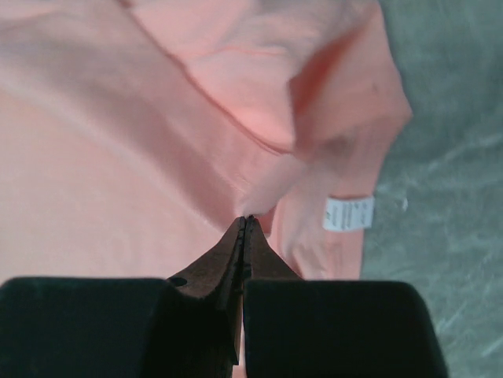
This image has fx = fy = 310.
[INFO] salmon-orange t-shirt (x, y): (119,157)
[INFO] physical length of the small white tag: 0.03 m
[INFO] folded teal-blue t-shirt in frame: NO
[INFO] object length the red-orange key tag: red-orange key tag not visible
